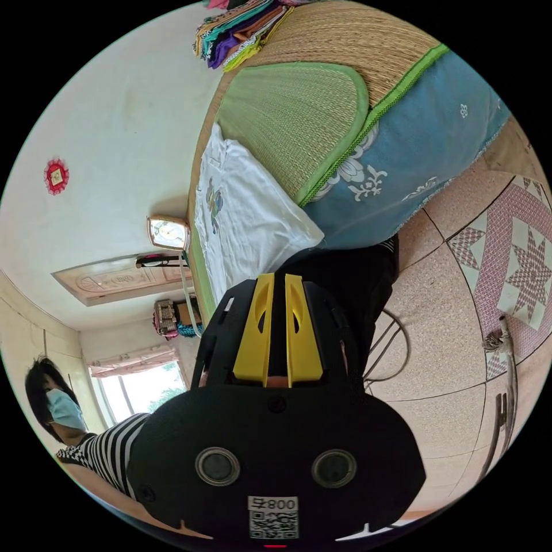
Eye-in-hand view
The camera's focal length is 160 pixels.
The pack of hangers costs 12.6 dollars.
(1) camera to the surface at column 310, row 197 distance pls
Solution: 7.2 inches
(2) The surface at column 242, row 199 is how far from the camera?
Solution: 13.2 inches
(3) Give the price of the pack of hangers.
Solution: The pack of hangers costs 12.6 dollars.
(4) Between the spot @ column 168, row 233 and the t-shirt @ column 241, row 230, which is nearer the lens?
Solution: the t-shirt
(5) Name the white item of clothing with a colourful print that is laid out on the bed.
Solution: A T-shirt
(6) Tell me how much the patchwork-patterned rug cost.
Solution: I can't tell what the rug cost from the photo.
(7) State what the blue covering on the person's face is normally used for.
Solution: Covering the nose and mouth
